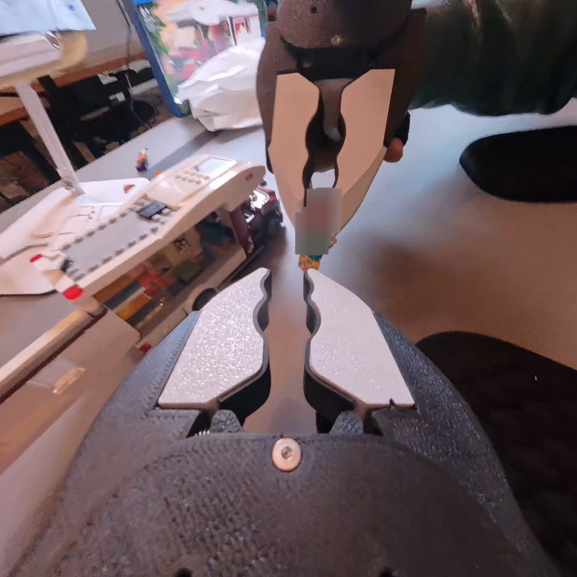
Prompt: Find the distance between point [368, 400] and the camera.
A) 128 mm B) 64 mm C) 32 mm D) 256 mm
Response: B

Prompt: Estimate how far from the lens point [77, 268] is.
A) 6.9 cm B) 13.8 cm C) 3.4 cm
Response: B

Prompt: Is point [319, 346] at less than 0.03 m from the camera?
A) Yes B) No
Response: B

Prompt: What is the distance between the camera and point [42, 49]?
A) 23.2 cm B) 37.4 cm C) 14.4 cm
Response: A

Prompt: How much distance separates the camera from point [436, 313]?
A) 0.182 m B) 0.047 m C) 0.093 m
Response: A

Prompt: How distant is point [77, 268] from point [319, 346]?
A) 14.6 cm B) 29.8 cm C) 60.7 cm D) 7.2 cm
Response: A

